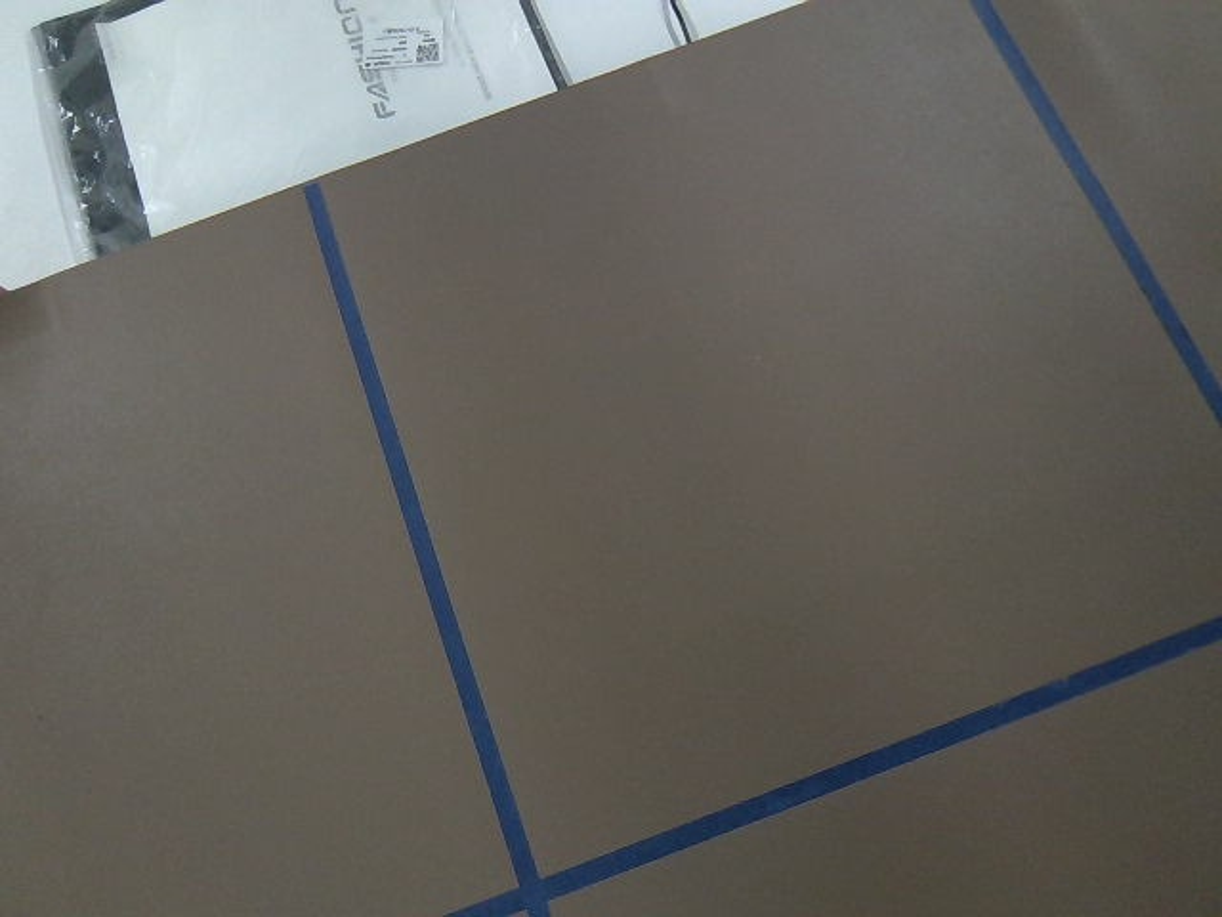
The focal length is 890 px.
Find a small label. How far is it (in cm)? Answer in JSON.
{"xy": [392, 46], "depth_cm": 65.4}
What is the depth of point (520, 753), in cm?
42.6
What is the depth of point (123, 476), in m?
0.476
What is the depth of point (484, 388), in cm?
47.4
